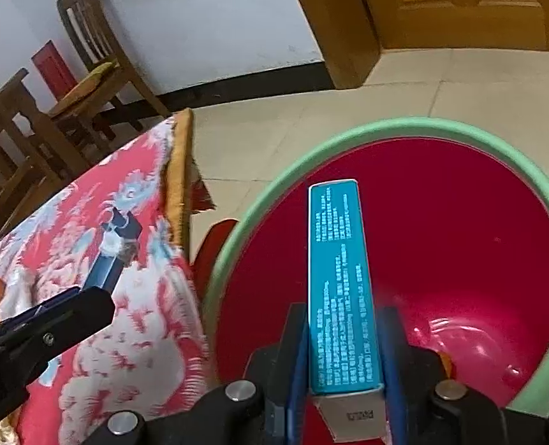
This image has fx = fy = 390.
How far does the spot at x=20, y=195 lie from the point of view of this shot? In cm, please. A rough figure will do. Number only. 113
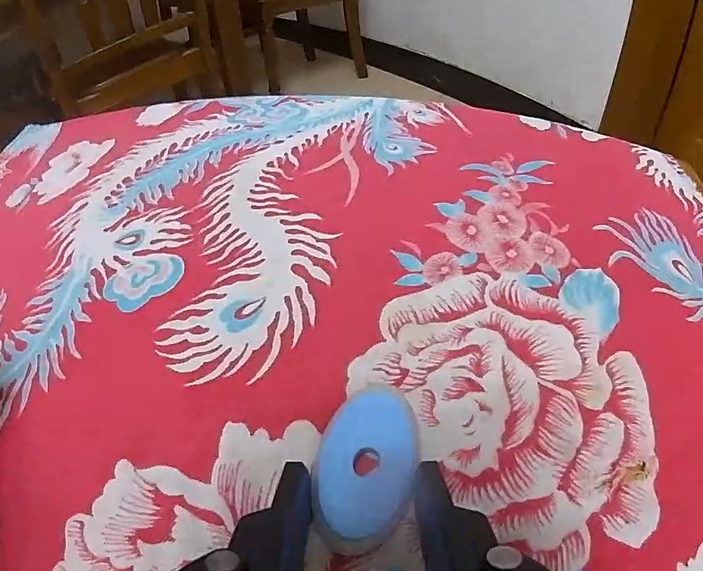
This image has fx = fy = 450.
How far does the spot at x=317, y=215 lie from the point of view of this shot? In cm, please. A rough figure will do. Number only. 20
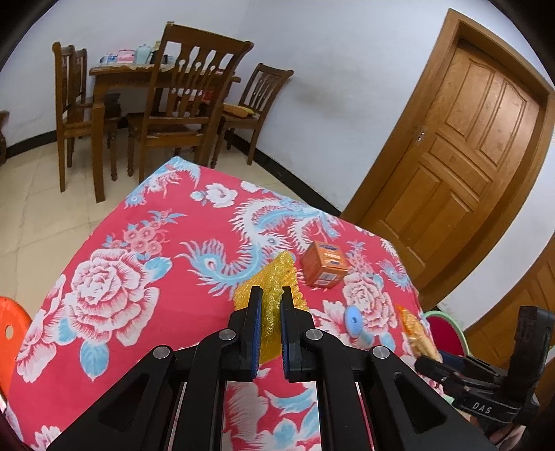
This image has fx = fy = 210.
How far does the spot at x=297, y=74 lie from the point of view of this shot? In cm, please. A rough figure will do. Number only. 136
